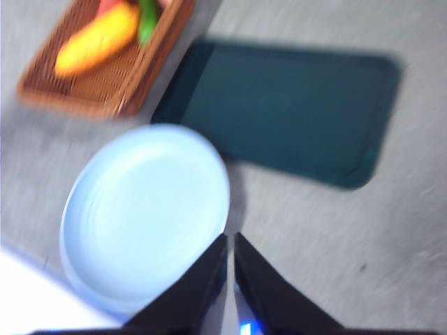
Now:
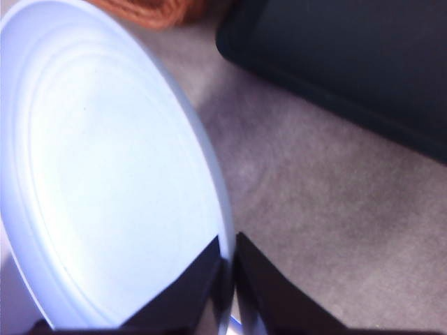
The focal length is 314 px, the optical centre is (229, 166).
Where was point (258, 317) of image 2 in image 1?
on the gripper
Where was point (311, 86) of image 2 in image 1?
[222, 145]
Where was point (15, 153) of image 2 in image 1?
out of view
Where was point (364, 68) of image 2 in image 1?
[256, 129]
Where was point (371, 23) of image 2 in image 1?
[256, 101]
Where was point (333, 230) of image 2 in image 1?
hidden
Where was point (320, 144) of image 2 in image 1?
[234, 184]
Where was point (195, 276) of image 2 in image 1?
on the gripper
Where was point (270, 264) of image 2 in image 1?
on the gripper
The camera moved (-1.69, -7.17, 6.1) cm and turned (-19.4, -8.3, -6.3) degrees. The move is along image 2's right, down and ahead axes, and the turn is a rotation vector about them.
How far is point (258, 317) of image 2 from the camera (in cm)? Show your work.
Match in image 1: it moves with the camera, so can't triangulate
Depth ~ 7.4 cm
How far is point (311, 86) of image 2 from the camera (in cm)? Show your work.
Match in image 1: (222, 145)
Lens distortion: small
With the camera's turn undone = (222, 145) rotated by (19.4, 8.3, 6.3) degrees = (278, 33)
Parallax in y = 33 - 86 = -53 px
Pixels from centre = 33 - 166 = -133 px
Depth = (focal length * move down - pixels from centre * move ahead) / parallax = (314 * (-7.17) - (-133) * 6.1) / (-53) = (-2251.38 - (-811.3)) / (-53) = -1440.08 / (-53) = 27.2 cm
